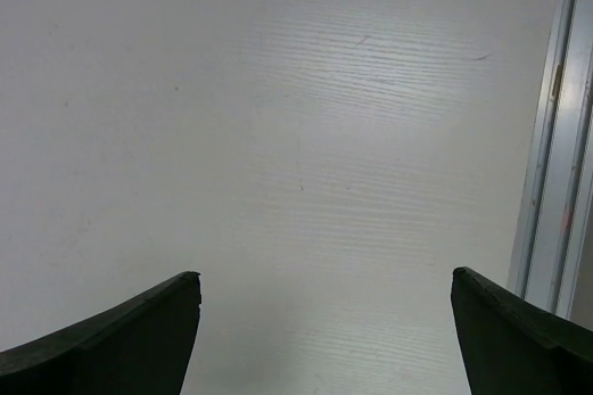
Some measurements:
approach-axis distance from the jaw tips to the metal rail near 561,149 = 196 millimetres.
the metal rail near 561,149 offset left or right of the fingertips = 186 millimetres to the right.
